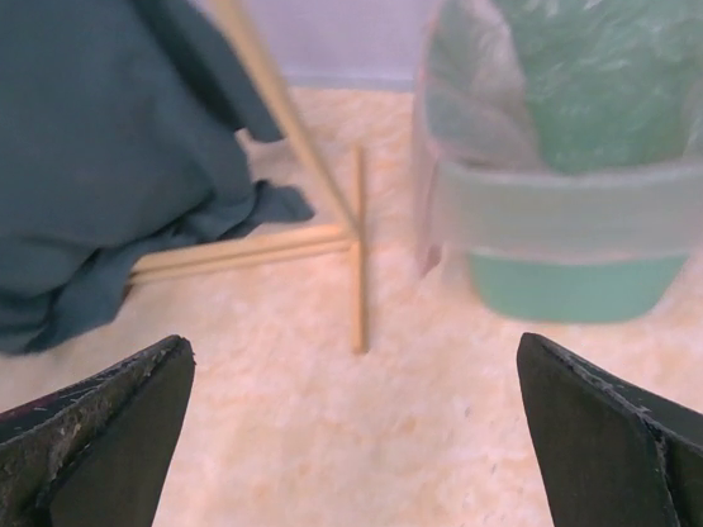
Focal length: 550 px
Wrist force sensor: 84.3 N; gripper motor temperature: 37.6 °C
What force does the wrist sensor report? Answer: The wrist sensor reports a force of 84.3 N.
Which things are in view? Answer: Dark fabric, wooden frame, lined container, floor, gripper fingers
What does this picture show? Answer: A blurry view past two dark gripper fingers shows a mottled beige floor with dark blue-green fabric by a light wooden frame on the left and a plastic-lined green and whitish container on the right.
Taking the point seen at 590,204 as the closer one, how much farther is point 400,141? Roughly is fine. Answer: By about 0.37m.
